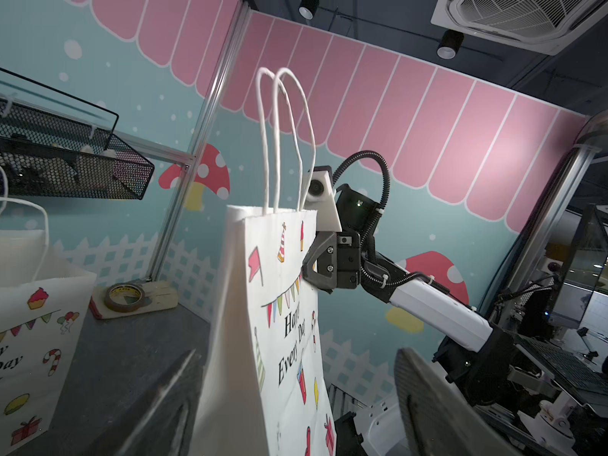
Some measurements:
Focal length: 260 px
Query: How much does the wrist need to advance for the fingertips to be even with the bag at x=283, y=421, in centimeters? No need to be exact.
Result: 3 centimeters.
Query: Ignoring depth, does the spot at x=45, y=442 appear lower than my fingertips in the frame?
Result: Yep.
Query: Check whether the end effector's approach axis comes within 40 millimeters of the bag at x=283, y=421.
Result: Nope.
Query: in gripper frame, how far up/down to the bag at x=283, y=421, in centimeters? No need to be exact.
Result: Down: 10 centimeters.
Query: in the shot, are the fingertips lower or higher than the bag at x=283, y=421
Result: Higher.
